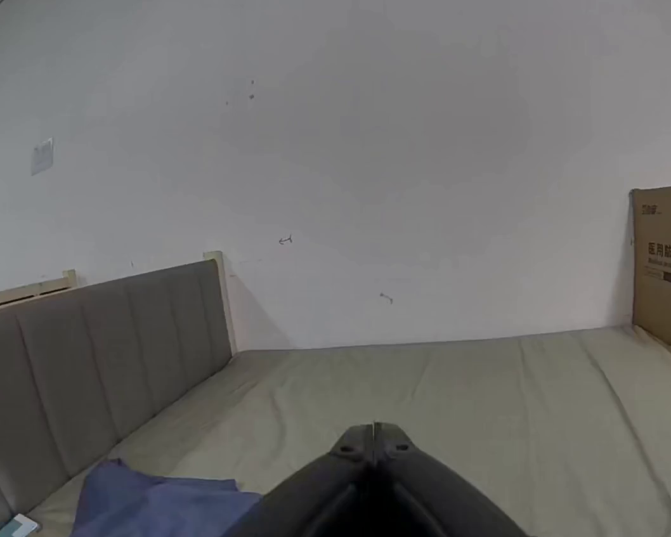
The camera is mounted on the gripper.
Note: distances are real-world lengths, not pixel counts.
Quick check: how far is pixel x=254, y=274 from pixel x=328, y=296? About 0.9 feet
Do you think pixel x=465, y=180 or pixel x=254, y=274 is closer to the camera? Pixel x=465, y=180
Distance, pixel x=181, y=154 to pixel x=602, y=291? About 5.5 feet
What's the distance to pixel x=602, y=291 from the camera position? About 3.4 feet
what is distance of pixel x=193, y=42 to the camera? About 4.1 feet
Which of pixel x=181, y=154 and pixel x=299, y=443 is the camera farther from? Pixel x=181, y=154
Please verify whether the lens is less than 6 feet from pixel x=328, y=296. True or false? True
